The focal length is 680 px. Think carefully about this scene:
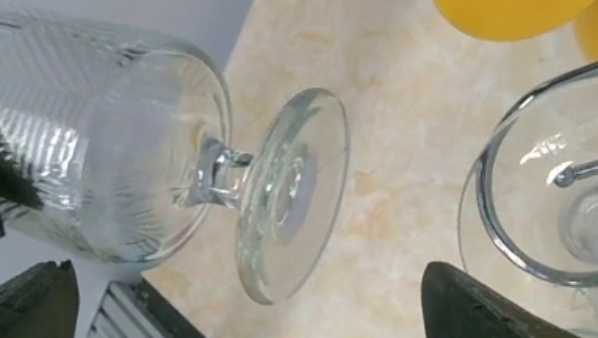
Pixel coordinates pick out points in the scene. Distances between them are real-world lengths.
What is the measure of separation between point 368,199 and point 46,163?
1.721 ft

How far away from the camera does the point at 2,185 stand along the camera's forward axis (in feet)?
0.584

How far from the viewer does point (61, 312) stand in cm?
13.3

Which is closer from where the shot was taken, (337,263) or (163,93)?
(163,93)

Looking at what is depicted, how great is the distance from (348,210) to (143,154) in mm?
527

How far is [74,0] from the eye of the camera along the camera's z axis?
839mm

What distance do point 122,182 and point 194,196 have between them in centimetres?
2.2

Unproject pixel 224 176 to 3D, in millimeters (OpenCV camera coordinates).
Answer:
(-21, 2, 186)

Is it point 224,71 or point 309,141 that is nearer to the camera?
point 309,141

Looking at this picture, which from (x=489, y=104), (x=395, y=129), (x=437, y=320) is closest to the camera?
(x=437, y=320)

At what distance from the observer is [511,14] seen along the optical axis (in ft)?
0.687

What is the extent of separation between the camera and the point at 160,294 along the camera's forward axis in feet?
2.924

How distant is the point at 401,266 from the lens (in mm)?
622

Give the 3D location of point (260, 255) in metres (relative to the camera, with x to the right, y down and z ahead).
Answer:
(-0.009, 0.020, 0.155)

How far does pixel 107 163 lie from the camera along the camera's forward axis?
0.549ft

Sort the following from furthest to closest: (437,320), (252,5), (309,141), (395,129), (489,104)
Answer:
(252,5) > (395,129) > (489,104) > (309,141) > (437,320)

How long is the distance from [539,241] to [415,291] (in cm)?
43.8

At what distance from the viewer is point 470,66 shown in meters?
0.632

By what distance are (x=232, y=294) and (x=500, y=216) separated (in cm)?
62.7

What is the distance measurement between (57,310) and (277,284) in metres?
0.055

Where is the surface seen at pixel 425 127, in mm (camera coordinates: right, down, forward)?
(118, -39, 651)

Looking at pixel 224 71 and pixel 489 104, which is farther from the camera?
pixel 224 71

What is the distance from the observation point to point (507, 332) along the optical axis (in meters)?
0.102
